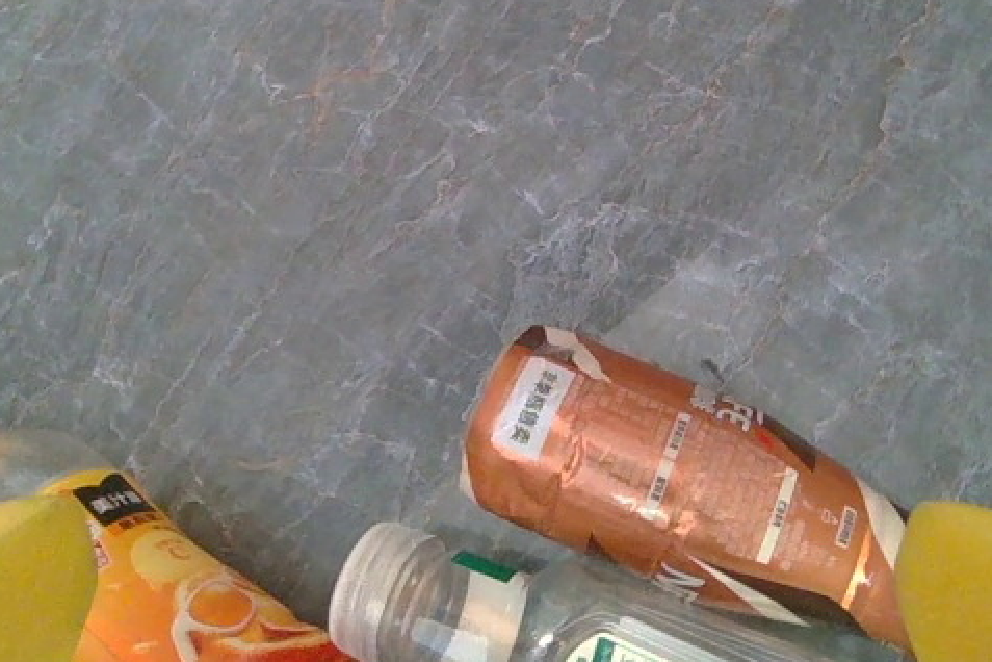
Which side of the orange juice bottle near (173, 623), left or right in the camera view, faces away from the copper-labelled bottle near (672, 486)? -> Left.
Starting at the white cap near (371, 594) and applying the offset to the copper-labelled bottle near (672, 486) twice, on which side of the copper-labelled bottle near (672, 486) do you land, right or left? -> Right.
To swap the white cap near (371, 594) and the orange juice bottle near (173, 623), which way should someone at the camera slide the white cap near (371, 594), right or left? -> Left.
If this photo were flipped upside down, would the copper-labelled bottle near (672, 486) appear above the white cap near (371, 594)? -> No.
